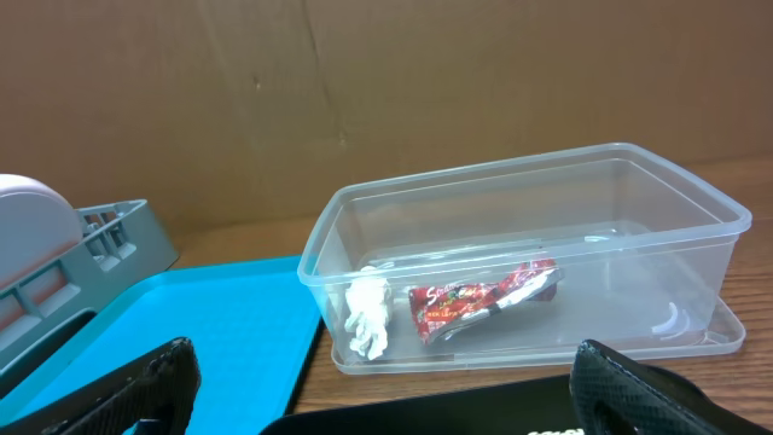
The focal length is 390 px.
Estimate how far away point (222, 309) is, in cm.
46.2
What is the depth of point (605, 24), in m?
0.491
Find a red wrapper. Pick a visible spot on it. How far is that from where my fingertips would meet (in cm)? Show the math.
Where the fingertips would meet: at (382, 360), depth ~ 9.5 cm
Red wrapper: at (449, 307), depth ~ 30.4 cm
Ahead = object depth - fingertip depth = 30.4 - 9.5 = 20.9 cm
Right of the fingertips ~ 5.2 cm
Down from the fingertips ~ 3.6 cm
Straight-line distance = sqrt(ahead**2 + right**2 + down**2) = sqrt(20.9**2 + 5.2**2 + 3.6**2) = 21.8 cm
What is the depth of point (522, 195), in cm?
42.9
